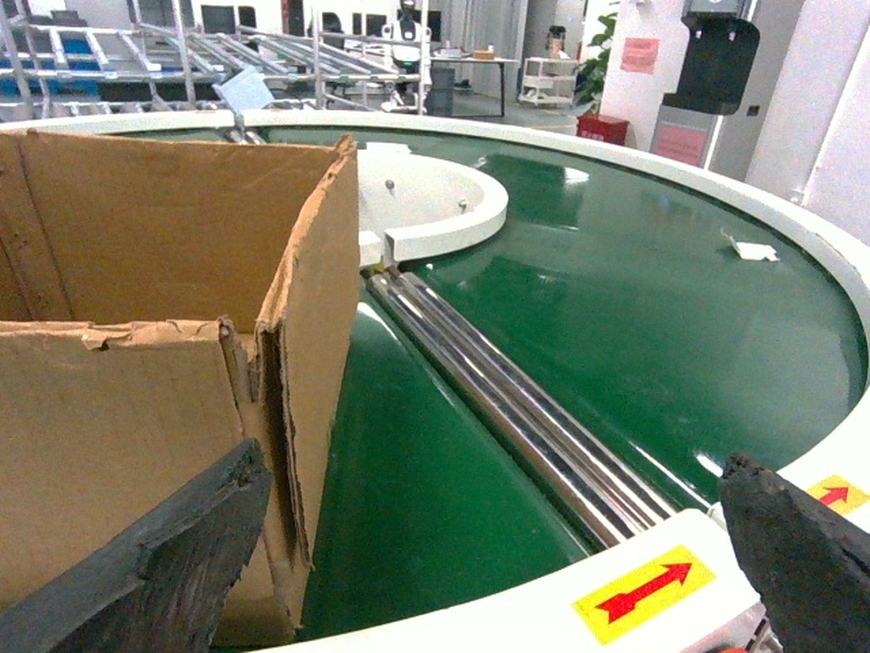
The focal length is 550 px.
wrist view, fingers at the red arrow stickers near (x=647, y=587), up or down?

down

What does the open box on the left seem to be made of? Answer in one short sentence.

It seems to be made of brown corrugated cardboard.

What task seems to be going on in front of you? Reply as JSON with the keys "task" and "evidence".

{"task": "probably handling a box on a conveyor", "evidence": "an open box sits on a curved green belt, with dark gripper fingers in the foreground"}

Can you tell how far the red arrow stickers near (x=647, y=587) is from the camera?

11.1 in

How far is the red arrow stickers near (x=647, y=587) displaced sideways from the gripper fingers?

3.8 in to the right

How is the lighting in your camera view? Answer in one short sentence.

The scene is brightly lit, with glare reflecting off the shiny green surface and metal rollers.

